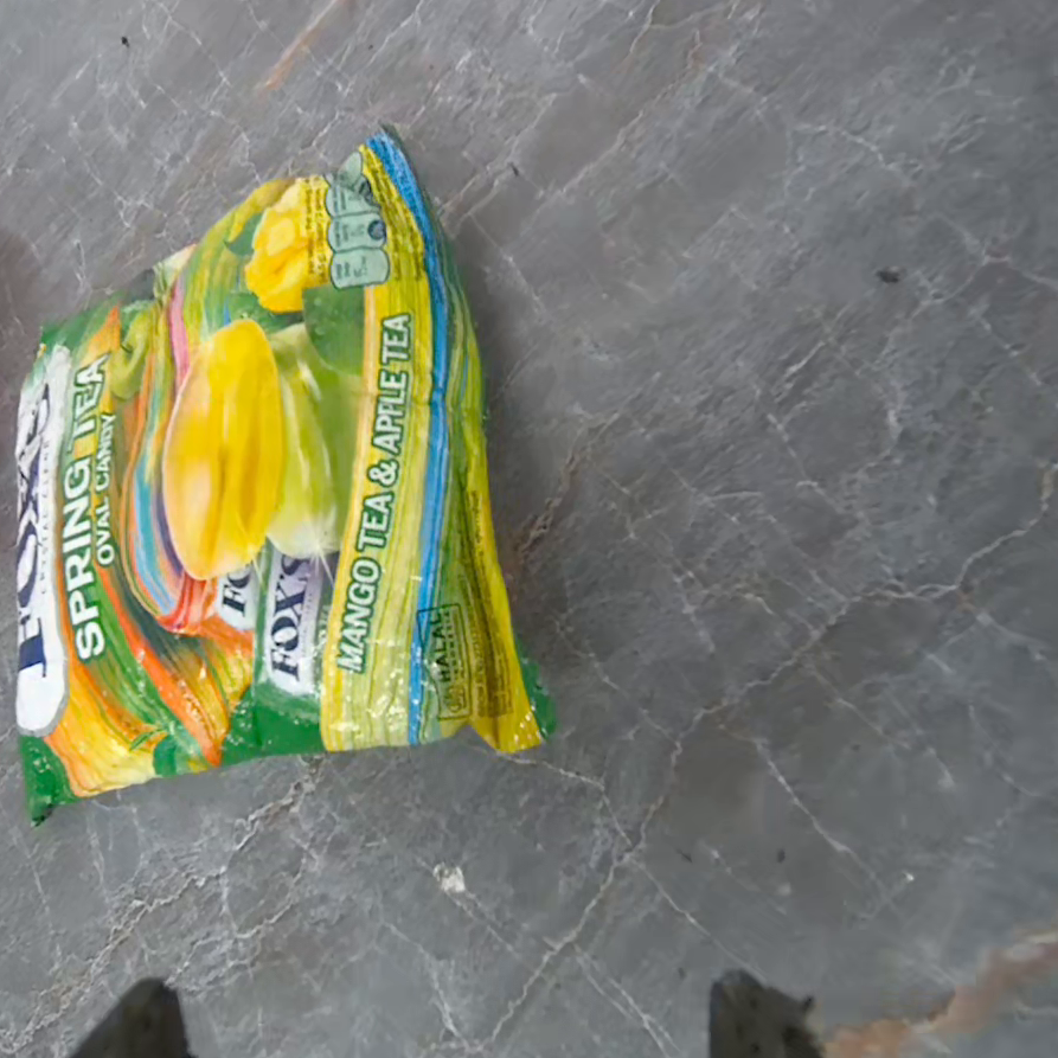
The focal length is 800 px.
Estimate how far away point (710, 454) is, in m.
0.158
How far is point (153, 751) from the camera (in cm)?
18.3
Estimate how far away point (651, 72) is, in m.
0.180
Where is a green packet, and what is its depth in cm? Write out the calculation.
Position in the image: (255, 475)
Edge pixels: (212, 229), (289, 753)
Span in pixels = sqrt((289 - 212)^2 + (753 - 229)^2) = 530 px
Physical span: about 11.5 cm
Depth = focal length * physical span / span in pixels = 800 * 11.5 / 530 = 17.4 cm
